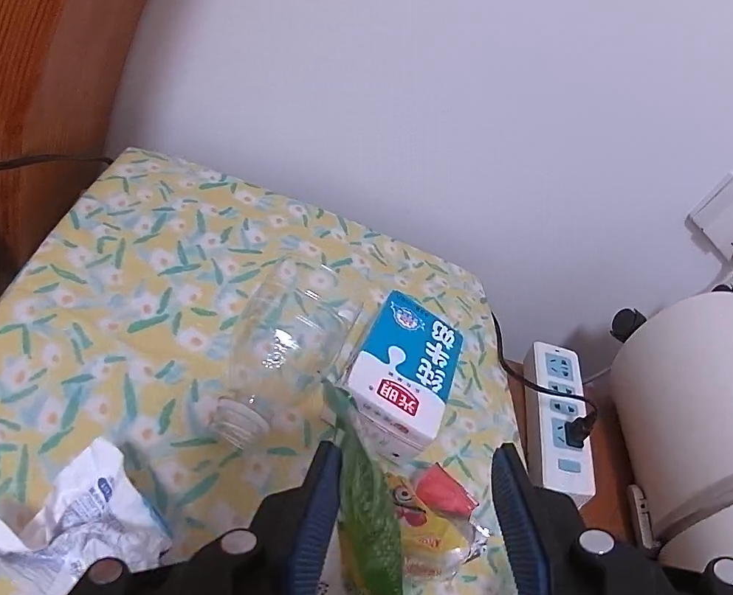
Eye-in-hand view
Tell me how far into the scene the spot at column 227, row 218 sits, measured from the camera. Measure in cm. Number only. 35.4
I want to know how far the blue milk carton located at column 409, row 380 is from the camera. Measure in cm. Number only. 27.0
How far is the spot at column 58, row 453 from where the picture was taken? Measure in cm. Number only. 17.6
How far into the scene is the white cylindrical appliance located at column 719, row 416, counting from the camera? Measure in cm. Number only. 31.5
quick q: the spot at column 232, row 22 farther from cam than the flowered table located at column 128, row 284? (yes/no) Yes.
camera to the spot at column 308, row 231 distance pls
Measure in cm. Number only. 39.5
